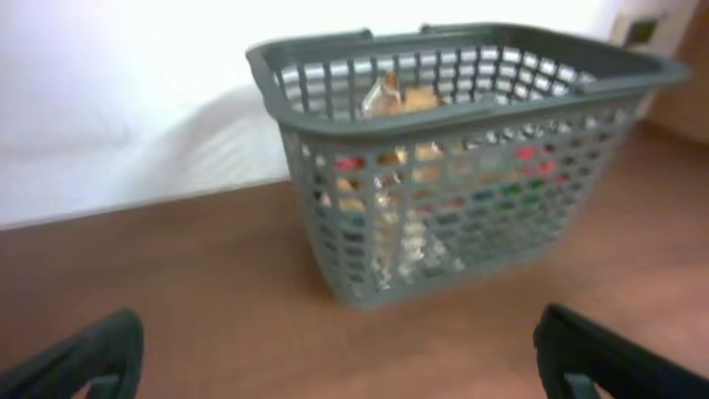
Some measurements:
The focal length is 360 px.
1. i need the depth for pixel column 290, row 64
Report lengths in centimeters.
Looks like 48.0 centimeters.
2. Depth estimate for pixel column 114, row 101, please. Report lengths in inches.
It's roughly 21.6 inches from the lens.
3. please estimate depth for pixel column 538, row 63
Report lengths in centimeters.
Somewhere near 53.7 centimeters.
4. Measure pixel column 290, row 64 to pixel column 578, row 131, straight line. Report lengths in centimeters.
It comes to 35.2 centimeters.
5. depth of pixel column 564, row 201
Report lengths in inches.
That's 17.6 inches.
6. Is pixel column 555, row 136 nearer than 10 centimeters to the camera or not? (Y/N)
N
